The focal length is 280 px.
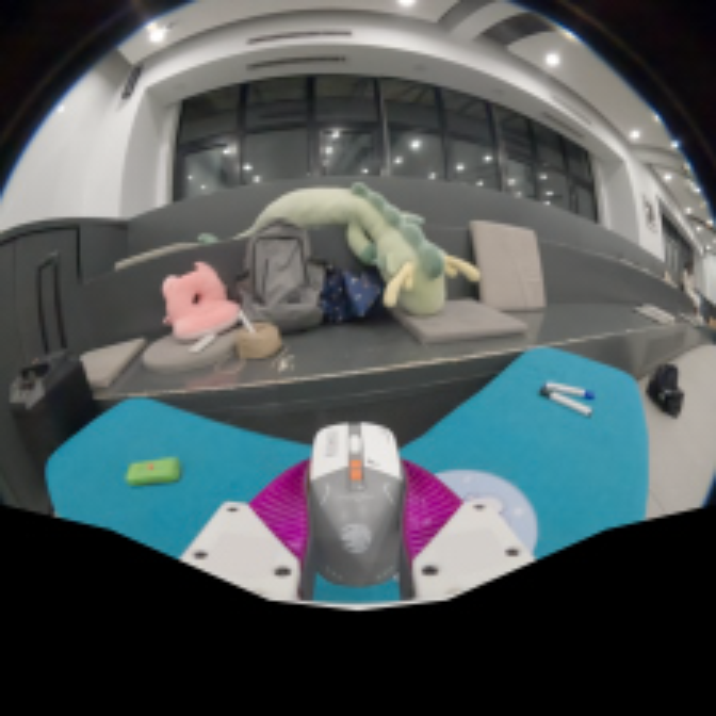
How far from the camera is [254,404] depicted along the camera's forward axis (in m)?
0.68

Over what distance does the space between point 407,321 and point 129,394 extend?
0.97 metres

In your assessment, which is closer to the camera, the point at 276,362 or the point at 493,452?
the point at 493,452

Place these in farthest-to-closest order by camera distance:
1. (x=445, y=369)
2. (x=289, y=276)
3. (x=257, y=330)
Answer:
(x=289, y=276) → (x=257, y=330) → (x=445, y=369)

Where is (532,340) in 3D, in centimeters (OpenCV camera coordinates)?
(62.1, -5.9, 86.2)

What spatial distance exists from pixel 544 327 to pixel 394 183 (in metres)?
1.26

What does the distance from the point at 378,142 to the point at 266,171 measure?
111.4 cm

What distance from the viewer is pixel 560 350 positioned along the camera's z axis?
2.701 feet

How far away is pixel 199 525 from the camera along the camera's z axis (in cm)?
27.4

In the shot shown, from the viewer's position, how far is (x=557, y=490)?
28.4 cm

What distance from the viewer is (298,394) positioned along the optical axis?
695mm

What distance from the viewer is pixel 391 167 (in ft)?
7.37

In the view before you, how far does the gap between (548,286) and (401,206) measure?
3.490ft

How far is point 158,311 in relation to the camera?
3.452 feet

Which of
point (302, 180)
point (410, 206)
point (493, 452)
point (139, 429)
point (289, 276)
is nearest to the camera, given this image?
point (493, 452)

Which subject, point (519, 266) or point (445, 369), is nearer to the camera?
point (445, 369)

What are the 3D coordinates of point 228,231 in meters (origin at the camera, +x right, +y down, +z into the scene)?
(-0.793, -0.765, 1.454)

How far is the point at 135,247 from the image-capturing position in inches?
51.37

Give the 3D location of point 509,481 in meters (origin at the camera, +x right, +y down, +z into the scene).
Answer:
(0.217, 0.178, 0.329)

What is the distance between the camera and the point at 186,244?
1.15 m

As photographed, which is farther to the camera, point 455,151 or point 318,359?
point 455,151

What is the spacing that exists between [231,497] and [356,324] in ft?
2.85

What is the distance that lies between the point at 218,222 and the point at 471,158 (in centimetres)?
266.2
